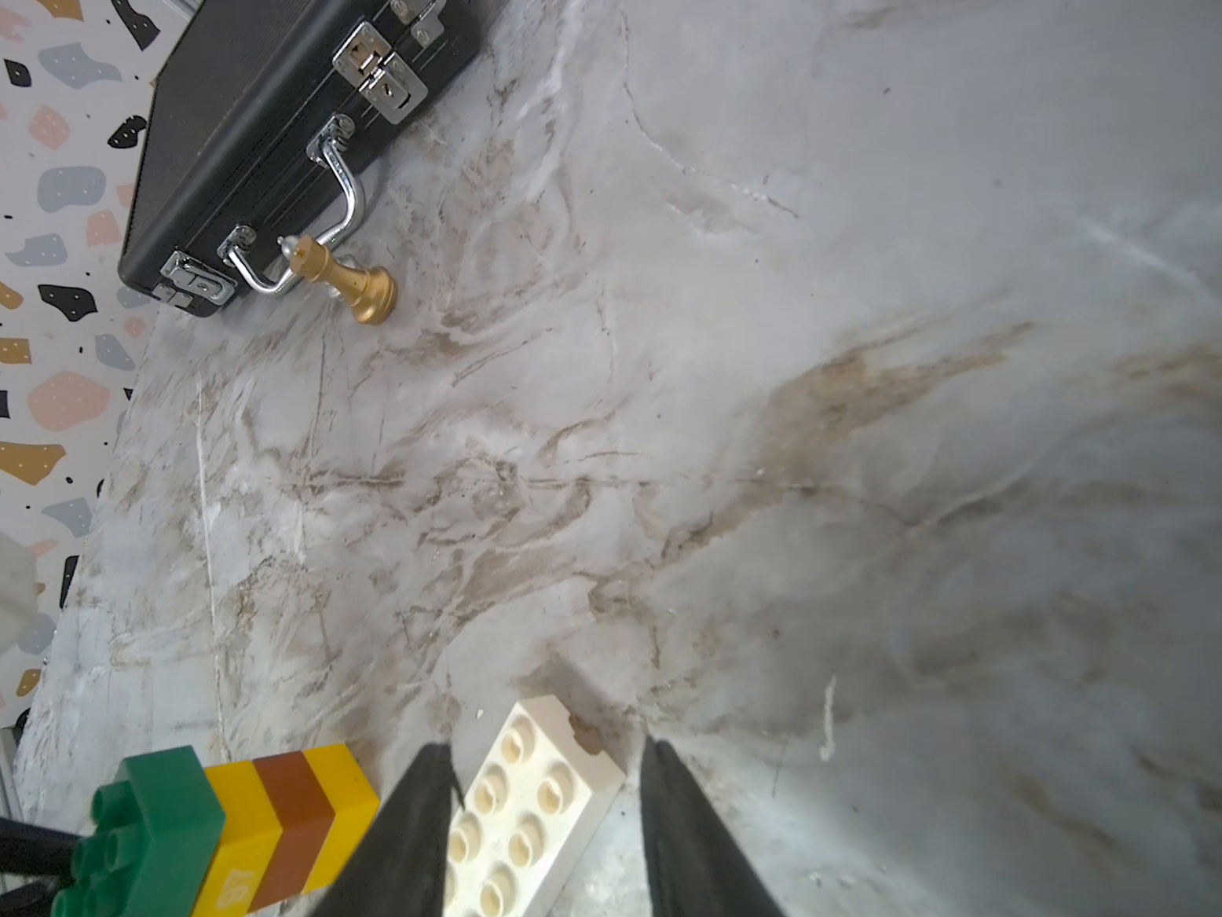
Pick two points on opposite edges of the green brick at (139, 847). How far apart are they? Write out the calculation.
Physical span ≈ 3.2 cm
Endpoints: (96, 831), (206, 872)
Span in pixels = √((206 - 96)² + (872 - 831)²) = 117 px
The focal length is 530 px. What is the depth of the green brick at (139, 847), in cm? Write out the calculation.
Distance = focal length · physical span / span in pixels = 530 · 3.2 / 117 = 14.5 cm
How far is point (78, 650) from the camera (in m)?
0.440
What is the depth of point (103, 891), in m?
0.142
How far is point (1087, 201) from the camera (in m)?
0.117
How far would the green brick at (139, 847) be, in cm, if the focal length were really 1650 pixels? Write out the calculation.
Distance = focal length · physical span / span in pixels = 1650 · 3.2 / 117 = 45.1 cm
